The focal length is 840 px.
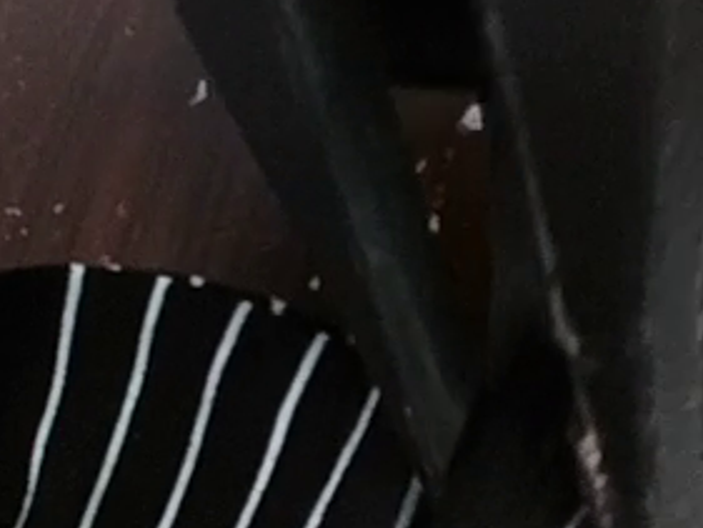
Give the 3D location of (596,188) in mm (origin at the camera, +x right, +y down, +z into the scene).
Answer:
(18, -6, 60)

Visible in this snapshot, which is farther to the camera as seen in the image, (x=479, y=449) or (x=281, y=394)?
(x=281, y=394)

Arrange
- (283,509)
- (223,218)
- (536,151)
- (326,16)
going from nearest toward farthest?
(536,151)
(326,16)
(283,509)
(223,218)

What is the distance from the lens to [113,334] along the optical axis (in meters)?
0.126

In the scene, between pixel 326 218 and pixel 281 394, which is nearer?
pixel 326 218

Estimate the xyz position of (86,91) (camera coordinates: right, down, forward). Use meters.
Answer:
(-0.054, -0.035, 0.163)

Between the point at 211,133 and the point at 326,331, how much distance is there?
5.1 centimetres

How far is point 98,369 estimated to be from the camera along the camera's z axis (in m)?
0.123

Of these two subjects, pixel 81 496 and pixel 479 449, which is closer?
pixel 479 449

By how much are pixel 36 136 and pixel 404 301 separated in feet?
0.322

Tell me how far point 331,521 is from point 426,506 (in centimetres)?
1.3

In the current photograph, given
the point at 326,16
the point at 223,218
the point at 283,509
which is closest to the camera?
the point at 326,16

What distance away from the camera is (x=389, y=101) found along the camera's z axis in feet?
0.305

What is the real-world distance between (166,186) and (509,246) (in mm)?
69

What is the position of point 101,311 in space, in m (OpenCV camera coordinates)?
(-0.039, 0.007, 0.127)

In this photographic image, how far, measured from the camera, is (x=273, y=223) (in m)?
0.144

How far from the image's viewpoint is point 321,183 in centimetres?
9.1

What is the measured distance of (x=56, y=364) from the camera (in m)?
0.124

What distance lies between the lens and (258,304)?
0.416 feet

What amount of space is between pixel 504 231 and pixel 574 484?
37 millimetres

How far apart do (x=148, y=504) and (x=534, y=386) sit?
0.184ft

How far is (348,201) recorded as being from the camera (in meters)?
0.090

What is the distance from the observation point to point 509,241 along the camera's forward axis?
0.109m
